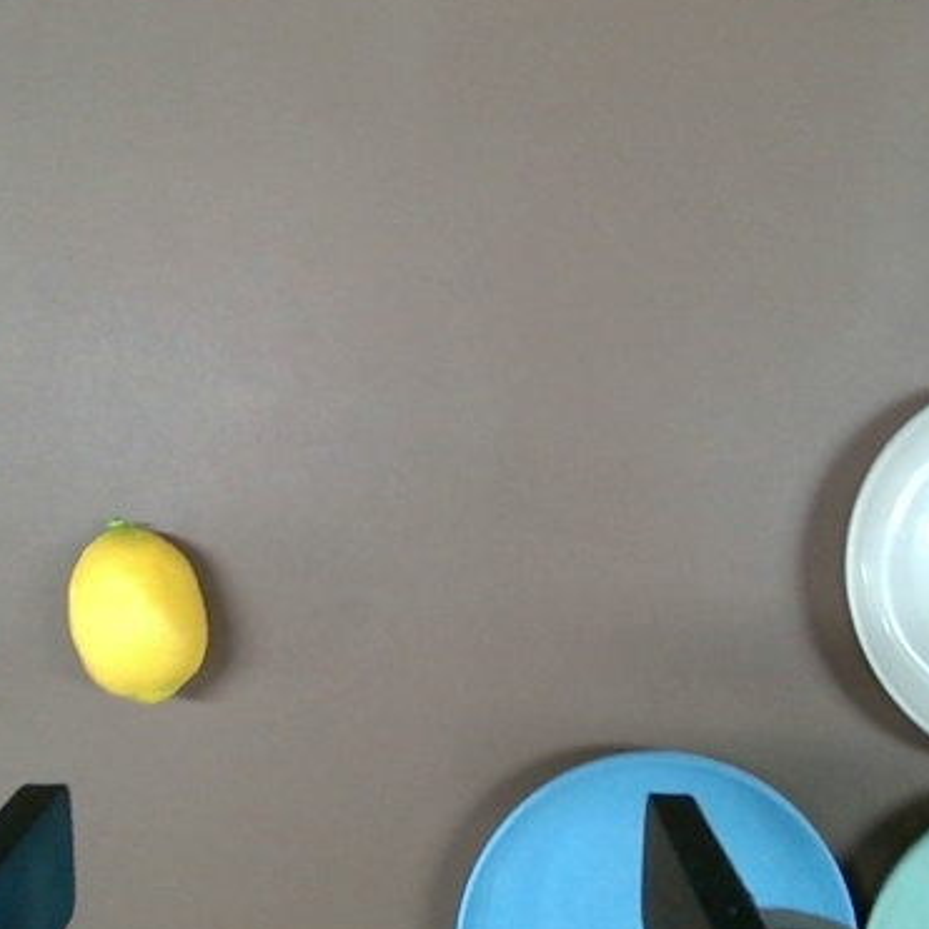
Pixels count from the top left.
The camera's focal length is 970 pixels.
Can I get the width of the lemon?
Close to 6.0 cm.
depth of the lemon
43.7 cm or so.
